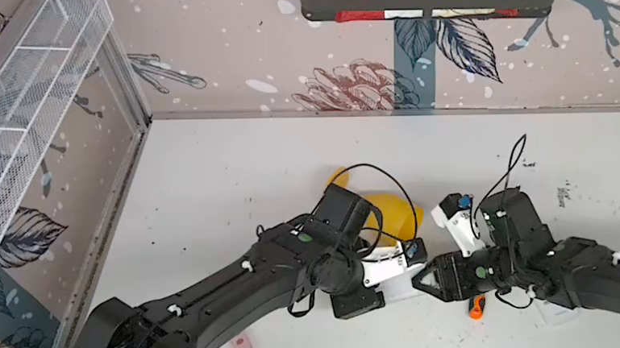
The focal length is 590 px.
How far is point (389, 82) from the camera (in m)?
1.237
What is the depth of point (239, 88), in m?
1.239
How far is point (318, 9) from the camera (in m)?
0.936
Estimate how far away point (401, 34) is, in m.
1.149
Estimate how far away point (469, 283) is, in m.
0.812
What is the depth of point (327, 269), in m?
0.670
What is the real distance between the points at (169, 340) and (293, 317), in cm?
28.5
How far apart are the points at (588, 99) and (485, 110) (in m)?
0.222
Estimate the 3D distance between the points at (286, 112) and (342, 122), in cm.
12.4
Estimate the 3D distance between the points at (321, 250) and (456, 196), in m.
0.268
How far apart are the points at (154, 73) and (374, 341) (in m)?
0.712
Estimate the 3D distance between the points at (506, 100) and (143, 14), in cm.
74.6
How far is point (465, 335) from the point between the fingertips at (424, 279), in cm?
11.6
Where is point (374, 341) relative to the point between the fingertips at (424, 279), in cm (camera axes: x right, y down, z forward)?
-7.7, 10.0, 1.5
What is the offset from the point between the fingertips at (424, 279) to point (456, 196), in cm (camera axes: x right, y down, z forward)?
4.4, -13.1, -4.6
